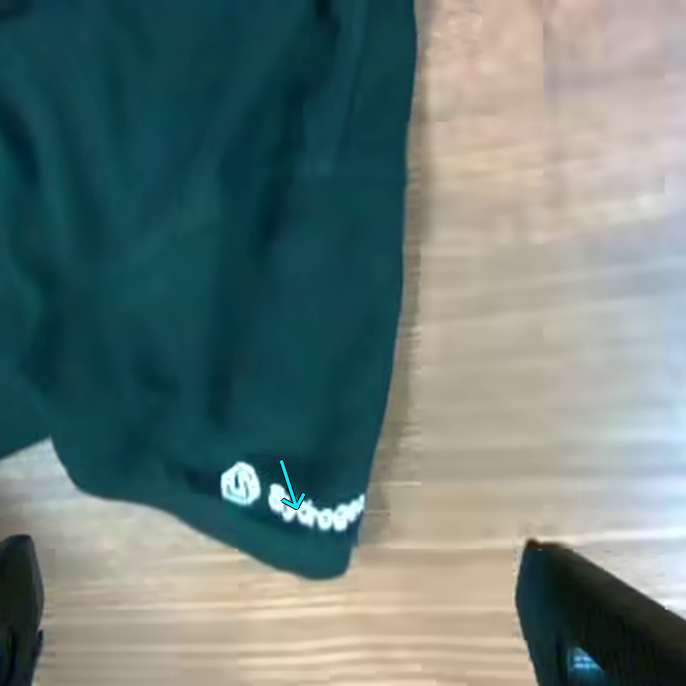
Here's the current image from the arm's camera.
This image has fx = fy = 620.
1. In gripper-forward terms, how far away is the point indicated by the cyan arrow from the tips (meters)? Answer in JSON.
{"result_m": 0.146}
